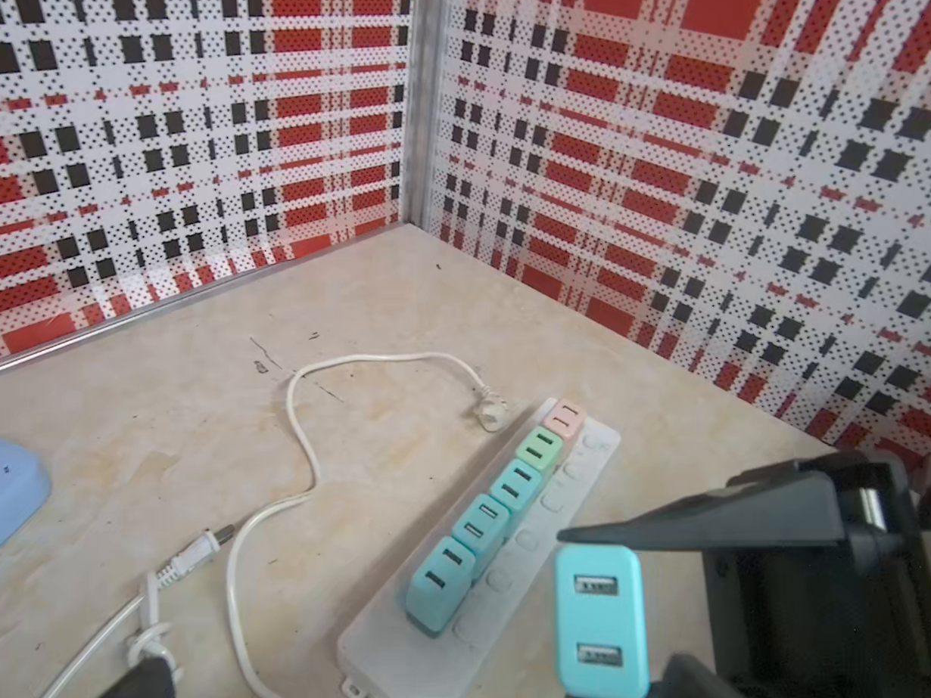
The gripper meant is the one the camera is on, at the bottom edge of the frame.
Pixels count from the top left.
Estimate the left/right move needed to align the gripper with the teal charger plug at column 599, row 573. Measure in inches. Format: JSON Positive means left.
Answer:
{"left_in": -2.2}
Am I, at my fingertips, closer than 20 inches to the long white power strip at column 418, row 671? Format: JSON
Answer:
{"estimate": true}
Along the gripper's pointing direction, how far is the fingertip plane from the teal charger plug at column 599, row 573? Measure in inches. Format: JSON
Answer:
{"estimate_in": 2.1}
